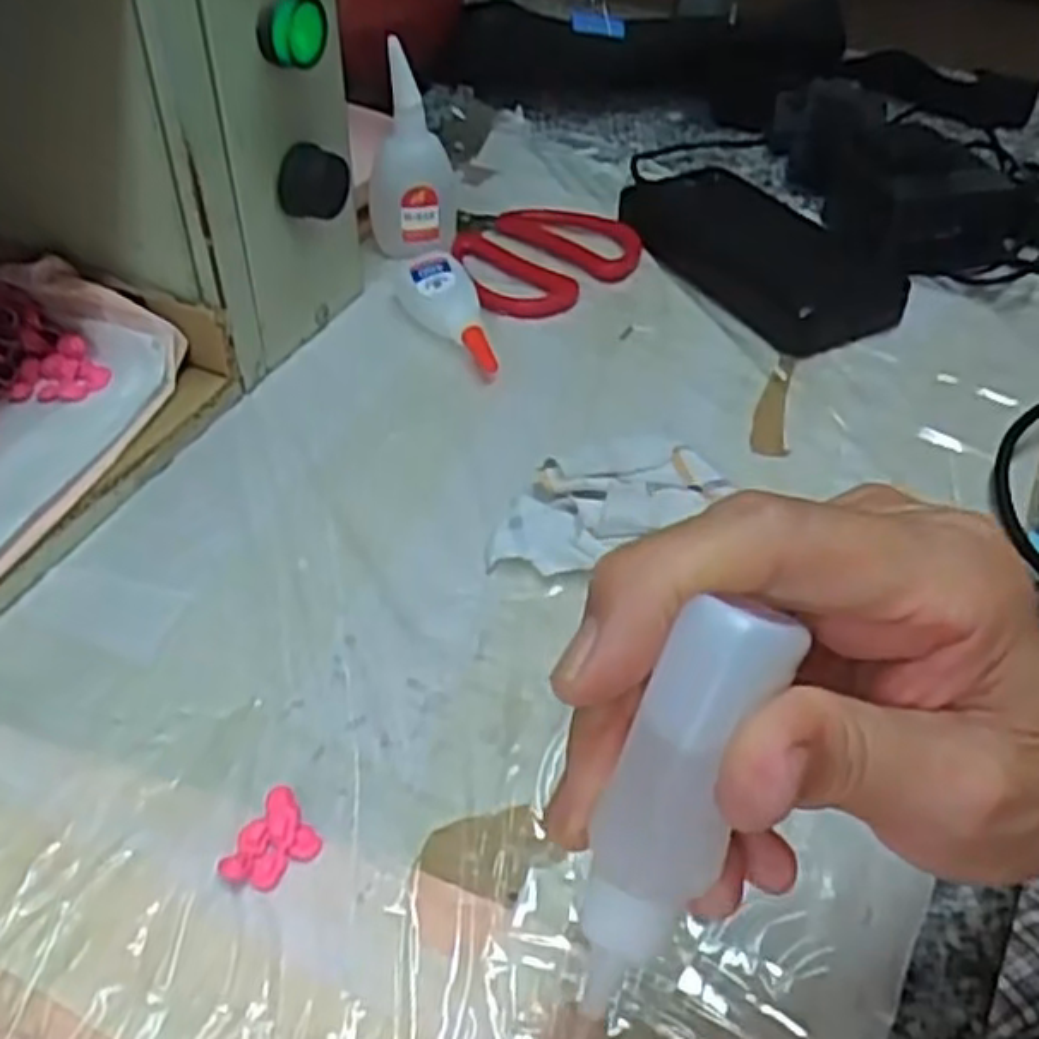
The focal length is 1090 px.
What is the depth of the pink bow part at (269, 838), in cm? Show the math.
Edge pixels: (291, 789), (224, 881)
Physical span ≈ 3.4 cm
Span in the image = √((291 - 224)² + (881 - 789)²) = 114 px
Depth = focal length · physical span / span in the image = 1090 · 3.4 / 114 = 32.5 cm
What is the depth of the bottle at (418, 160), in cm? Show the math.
Edge pixels: (396, 35), (396, 258)
Physical span ≈ 11.4 cm
Span in the image = 258 - 35 = 223 px
Depth = focal length · physical span / span in the image = 1090 · 11.4 / 223 = 55.7 cm
